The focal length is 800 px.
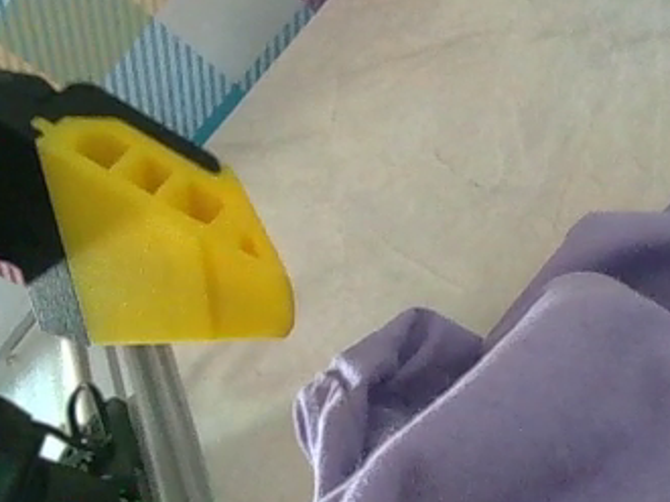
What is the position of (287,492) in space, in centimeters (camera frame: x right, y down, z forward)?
(-2.4, 12.0, 38.7)

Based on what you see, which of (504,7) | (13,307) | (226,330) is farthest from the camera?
(13,307)

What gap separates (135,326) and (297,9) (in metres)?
0.53

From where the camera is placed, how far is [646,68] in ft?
1.21

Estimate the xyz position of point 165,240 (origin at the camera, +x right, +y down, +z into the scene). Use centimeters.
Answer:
(-3.5, -0.2, 16.8)

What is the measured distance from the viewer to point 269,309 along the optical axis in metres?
0.17

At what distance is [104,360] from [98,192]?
0.45 m

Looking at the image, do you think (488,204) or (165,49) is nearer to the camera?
(488,204)

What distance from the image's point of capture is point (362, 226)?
0.45 m

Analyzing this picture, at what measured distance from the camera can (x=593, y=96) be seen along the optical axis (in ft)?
1.25

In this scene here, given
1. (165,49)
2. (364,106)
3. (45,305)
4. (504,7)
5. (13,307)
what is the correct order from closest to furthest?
(45,305)
(504,7)
(364,106)
(165,49)
(13,307)

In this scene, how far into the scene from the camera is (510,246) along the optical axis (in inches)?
14.56

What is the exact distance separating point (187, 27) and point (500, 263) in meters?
0.38

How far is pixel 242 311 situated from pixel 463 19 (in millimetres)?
357

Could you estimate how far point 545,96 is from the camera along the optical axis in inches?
15.89

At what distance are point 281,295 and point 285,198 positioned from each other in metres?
0.36

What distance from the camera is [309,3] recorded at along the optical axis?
0.67m

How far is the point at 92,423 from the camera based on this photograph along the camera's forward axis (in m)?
0.53

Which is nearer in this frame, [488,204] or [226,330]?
[226,330]

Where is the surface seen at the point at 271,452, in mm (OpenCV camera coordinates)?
(-34, 106, 411)

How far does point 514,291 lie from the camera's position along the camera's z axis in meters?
0.35

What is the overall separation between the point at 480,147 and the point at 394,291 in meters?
0.09

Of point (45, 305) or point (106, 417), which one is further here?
point (106, 417)
